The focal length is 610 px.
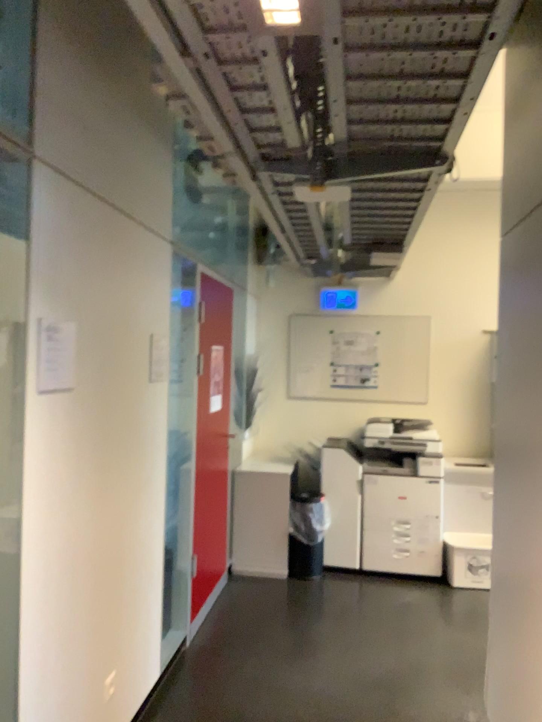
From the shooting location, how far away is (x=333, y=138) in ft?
6.47

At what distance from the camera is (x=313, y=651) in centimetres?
337

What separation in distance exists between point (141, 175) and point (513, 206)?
1606 mm

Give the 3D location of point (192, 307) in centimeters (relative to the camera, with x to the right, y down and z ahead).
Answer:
(-43, -25, 336)

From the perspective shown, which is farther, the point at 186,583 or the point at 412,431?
the point at 412,431

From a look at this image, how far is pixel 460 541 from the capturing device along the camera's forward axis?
4.45 metres

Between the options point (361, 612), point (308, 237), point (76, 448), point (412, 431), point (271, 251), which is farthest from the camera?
point (412, 431)

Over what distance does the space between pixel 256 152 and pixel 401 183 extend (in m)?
0.61

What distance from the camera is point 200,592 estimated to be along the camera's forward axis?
362cm

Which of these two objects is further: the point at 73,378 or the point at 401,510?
the point at 401,510

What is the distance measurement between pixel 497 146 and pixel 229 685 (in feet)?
9.18

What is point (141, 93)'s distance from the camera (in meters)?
2.50

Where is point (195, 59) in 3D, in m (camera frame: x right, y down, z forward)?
(-0.19, -0.73, 1.50)

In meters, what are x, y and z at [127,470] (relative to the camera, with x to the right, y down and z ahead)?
(-0.58, 0.48, 2.46)

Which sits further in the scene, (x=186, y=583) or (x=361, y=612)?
(x=361, y=612)

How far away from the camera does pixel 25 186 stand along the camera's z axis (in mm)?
1709

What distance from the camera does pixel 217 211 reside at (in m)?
4.79

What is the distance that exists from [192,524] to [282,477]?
1214 millimetres

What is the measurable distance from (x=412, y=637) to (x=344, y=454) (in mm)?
1538

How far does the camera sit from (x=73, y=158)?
1.92 m

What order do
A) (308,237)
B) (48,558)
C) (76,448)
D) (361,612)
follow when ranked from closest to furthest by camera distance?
(48,558), (76,448), (308,237), (361,612)

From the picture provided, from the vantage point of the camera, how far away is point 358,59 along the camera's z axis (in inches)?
58.3

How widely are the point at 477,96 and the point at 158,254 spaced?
62.0 inches
